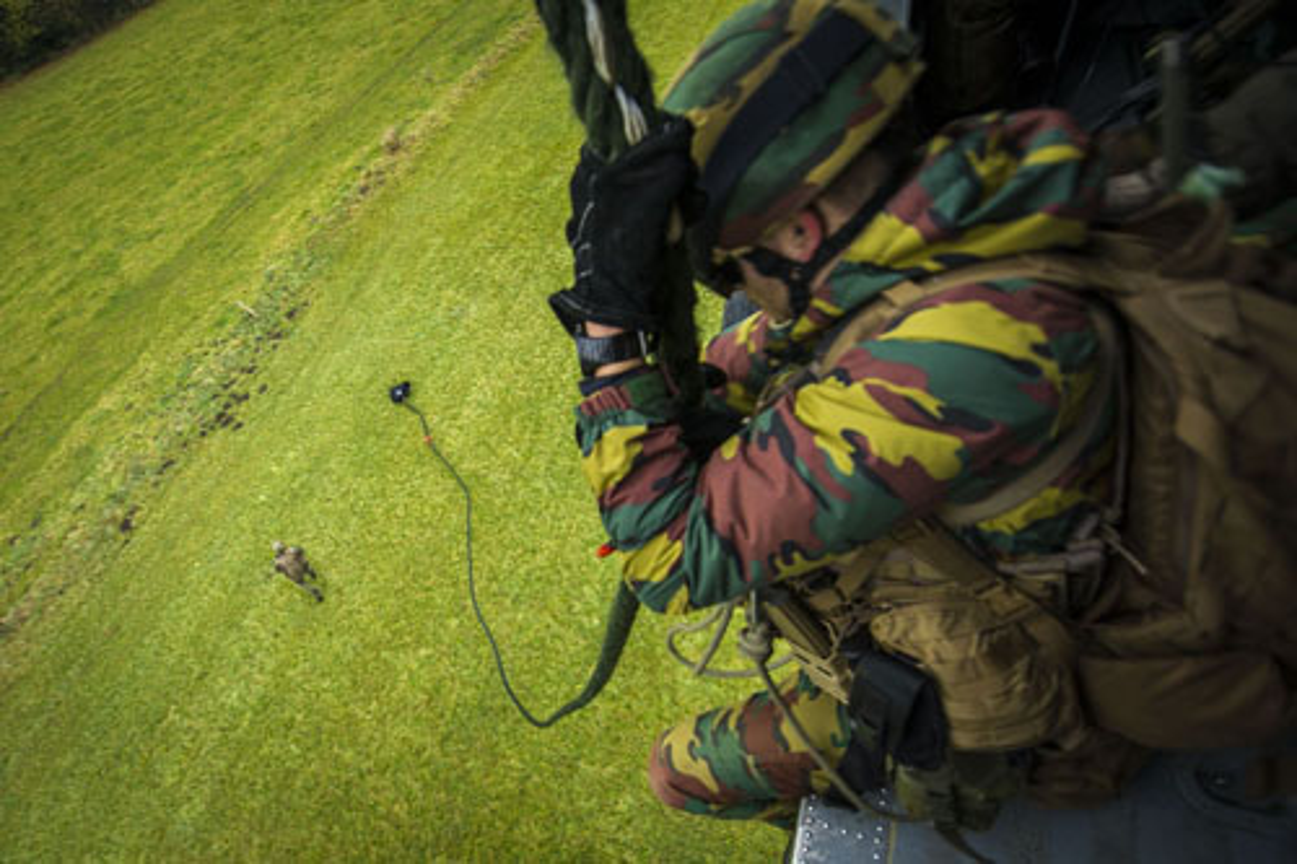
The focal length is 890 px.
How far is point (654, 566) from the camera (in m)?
0.857
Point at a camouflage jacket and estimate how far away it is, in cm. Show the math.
Location: (878, 393)
Edge pixels: (629, 579), (1101, 180)
Size in pixels = sqrt((1101 - 629)**2 + (579 - 180)**2) = 618 px
Actual size ~ 51.9 cm
Distance = focal length * actual size / size in pixels = 890 * 51.9 / 618 = 74.7 cm
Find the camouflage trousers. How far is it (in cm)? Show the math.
Location: (750, 756)
Edge pixels: (649, 784), (849, 725)
Size in pixels = sqrt((849 - 649)**2 + (784 - 725)**2) = 209 px
Actual size ~ 27.2 cm
Distance = focal length * actual size / size in pixels = 890 * 27.2 / 209 = 115.8 cm
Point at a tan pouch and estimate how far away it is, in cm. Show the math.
Location: (987, 670)
Edge pixels: (896, 608), (1072, 735)
Size in pixels = sqrt((1072 - 896)**2 + (735 - 608)**2) = 217 px
Actual size ~ 20.8 cm
Distance = focal length * actual size / size in pixels = 890 * 20.8 / 217 = 85.3 cm
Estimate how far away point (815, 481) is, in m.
0.760
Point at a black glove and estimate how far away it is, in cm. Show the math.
Location: (623, 229)
Edge pixels: (595, 320), (670, 118)
Size in pixels = sqrt((670 - 595)**2 + (320 - 118)**2) = 215 px
Actual size ~ 18.9 cm
Distance = focal length * actual size / size in pixels = 890 * 18.9 / 215 = 78.2 cm
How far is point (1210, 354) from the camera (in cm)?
66.4
